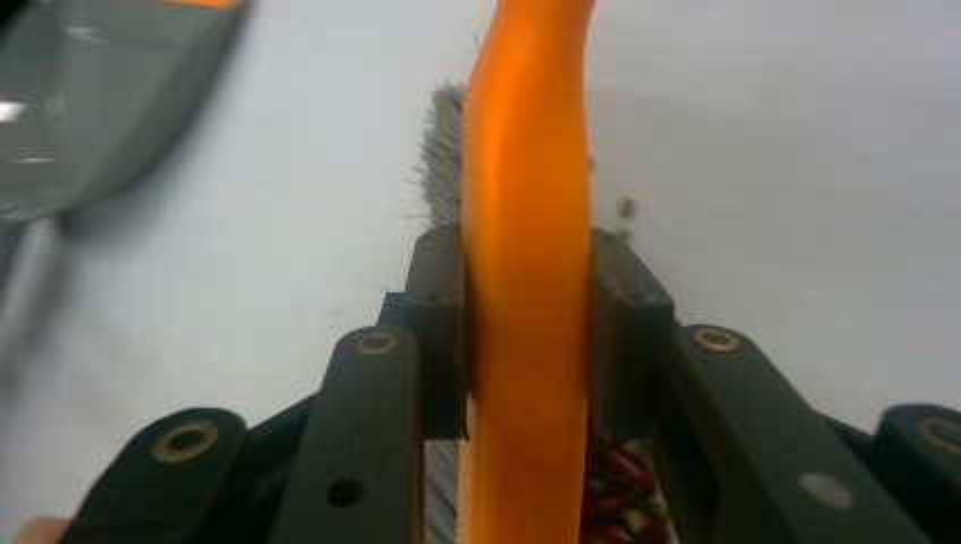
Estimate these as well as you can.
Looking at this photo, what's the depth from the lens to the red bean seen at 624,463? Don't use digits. thirteen centimetres
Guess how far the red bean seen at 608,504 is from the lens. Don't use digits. thirteen centimetres
